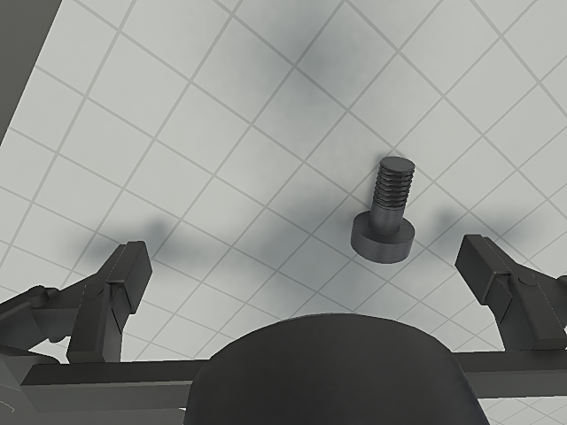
> hey which is further back, the point at (463, 185) or the point at (305, 42)
Answer in a sentence.
Of the point at (463, 185) and the point at (305, 42), the one with the larger depth is the point at (463, 185).
> I'm wondering how far the bolt seen at (386, 215) is from the point at (525, 57). Answer in a sentence.
The Euclidean distance from the point at (525, 57) to the bolt seen at (386, 215) measures 6.8 centimetres.
> Need to know the nearer one: the point at (261, 264) or the point at (389, 108). Answer in a sentence.
For the point at (261, 264) versus the point at (389, 108), closer to the camera is the point at (389, 108).
> How far off is the point at (22, 176) from whoever took this picture? Tell me briefly.
The scene depth at the point at (22, 176) is 12.6 centimetres.
> Depth of the bolt seen at (386, 215) from the viewer? Answer in a sentence.
Seen from the camera, the bolt seen at (386, 215) lies at a depth of 12.8 centimetres.
> Looking at this photo, what's the depth of the point at (260, 187)? Answer in a sentence.
The distance between the lens and the point at (260, 187) is 13.6 centimetres.
> What is the distance between the camera and the point at (525, 57)? Answer in a sentence.
From the lens, the point at (525, 57) is about 11.9 centimetres away.
> What's the spatial distance between the point at (305, 42) and the point at (389, 108)? Answer in a sentence.
The direct distance between the point at (305, 42) and the point at (389, 108) works out to 3.6 centimetres.
